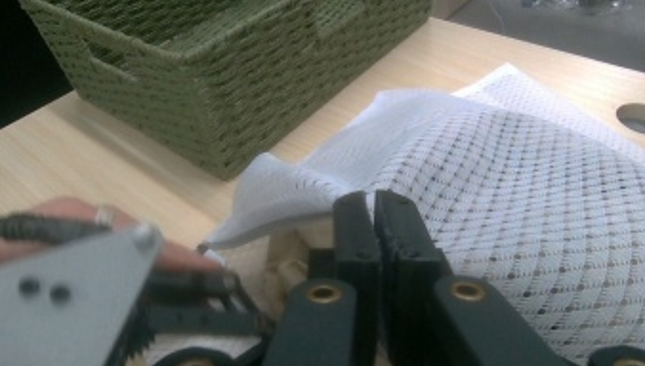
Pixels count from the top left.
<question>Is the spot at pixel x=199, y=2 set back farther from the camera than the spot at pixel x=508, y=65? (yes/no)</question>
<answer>Yes</answer>
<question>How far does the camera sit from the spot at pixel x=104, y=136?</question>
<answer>0.436 meters</answer>
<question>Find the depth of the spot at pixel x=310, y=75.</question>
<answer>0.403 meters</answer>
